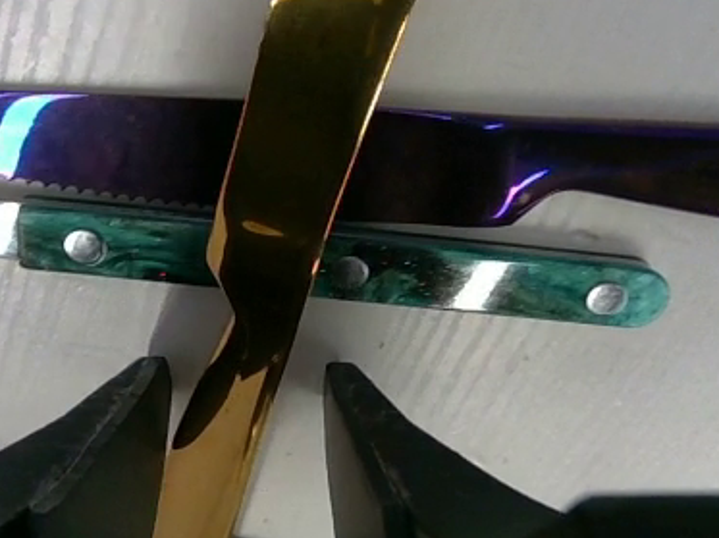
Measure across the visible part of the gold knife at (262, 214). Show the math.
True span ≈ 1.7 cm
Opposite edges: (220, 200), (324, 236)
Span in pixels = √((324 - 220)² + (236 - 200)²) = 110 px
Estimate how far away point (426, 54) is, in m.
0.119
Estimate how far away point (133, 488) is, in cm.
11.7
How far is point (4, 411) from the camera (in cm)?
15.1
